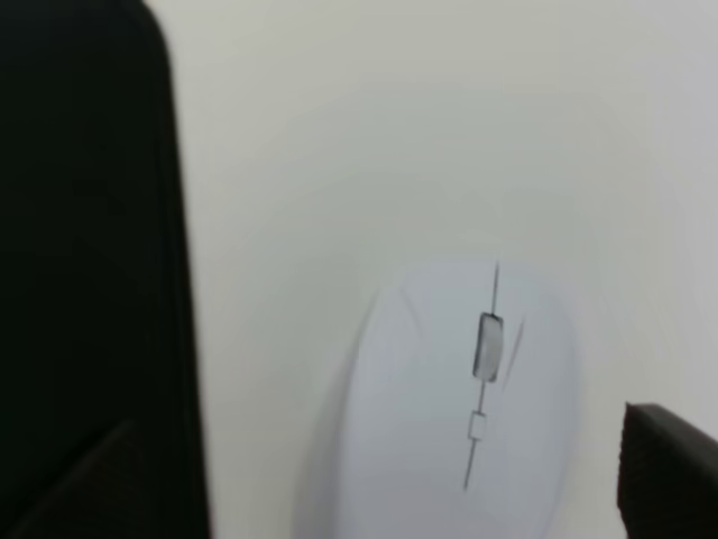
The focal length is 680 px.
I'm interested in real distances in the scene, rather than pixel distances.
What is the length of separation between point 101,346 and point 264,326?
3.9 centimetres

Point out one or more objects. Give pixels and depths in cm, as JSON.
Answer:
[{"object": "mouse", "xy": [471, 405], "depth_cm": 19.1}]

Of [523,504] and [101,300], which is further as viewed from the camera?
[523,504]

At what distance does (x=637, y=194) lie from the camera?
0.19 metres

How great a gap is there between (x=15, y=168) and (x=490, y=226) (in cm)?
11.6

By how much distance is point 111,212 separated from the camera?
16.1 centimetres

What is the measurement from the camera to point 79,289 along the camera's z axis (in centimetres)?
16.1

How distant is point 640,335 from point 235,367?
11.6 cm

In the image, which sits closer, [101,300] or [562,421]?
[101,300]

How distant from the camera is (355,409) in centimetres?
18.2

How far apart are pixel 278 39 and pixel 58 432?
107mm

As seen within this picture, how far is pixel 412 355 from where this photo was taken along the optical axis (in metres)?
0.18

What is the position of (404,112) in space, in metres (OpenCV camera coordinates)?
(0.011, -0.040, 0.173)

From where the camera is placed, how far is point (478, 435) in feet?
0.63

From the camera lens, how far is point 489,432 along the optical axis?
0.19 metres

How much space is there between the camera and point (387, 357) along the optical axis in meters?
0.18

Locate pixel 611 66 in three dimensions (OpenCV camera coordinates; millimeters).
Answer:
(68, -55, 187)
